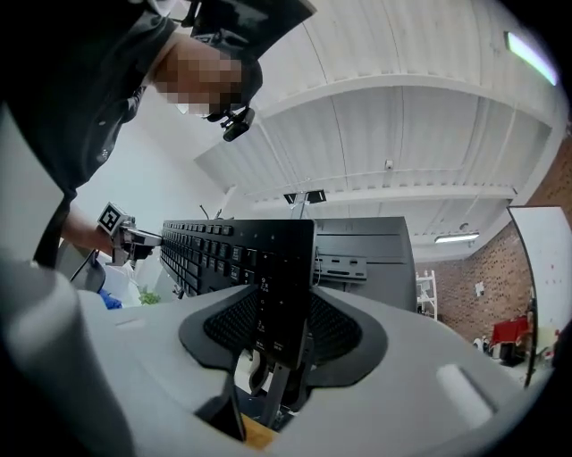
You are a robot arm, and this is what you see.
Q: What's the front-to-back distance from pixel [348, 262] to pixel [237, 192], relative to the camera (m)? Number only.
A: 2.00
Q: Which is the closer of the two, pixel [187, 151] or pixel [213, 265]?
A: pixel [213, 265]
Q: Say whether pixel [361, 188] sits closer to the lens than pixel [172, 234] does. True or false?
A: False.
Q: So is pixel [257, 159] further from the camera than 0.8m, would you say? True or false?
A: True.
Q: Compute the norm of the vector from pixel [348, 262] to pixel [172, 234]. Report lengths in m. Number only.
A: 0.54
